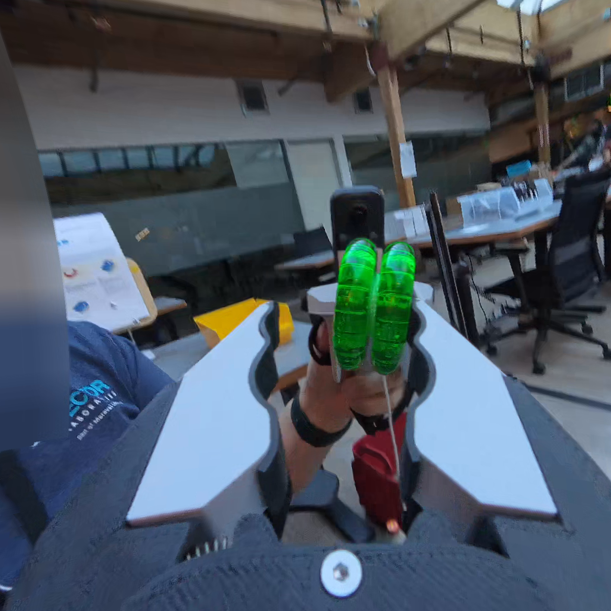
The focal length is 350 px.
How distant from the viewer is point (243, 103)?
206.53 inches

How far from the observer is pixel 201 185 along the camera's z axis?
504.5 centimetres

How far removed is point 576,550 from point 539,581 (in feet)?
0.034

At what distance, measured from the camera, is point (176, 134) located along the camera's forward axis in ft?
15.823

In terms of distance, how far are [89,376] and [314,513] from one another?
3.934ft

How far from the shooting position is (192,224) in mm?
4994

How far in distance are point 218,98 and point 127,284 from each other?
4.724 meters

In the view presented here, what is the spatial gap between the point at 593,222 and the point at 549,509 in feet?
7.764

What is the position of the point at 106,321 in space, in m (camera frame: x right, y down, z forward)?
(-0.604, 0.057, 1.164)

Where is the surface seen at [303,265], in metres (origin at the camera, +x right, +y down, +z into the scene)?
(0.014, -0.335, 3.115)

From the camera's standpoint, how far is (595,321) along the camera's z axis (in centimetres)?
221.7

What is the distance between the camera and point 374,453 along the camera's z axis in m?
1.117

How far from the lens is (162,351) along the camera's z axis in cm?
130.2

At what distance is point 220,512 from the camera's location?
0.209 feet

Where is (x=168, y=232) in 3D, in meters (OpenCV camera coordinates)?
(-1.710, -0.910, 4.829)

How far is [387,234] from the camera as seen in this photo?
12.296 ft
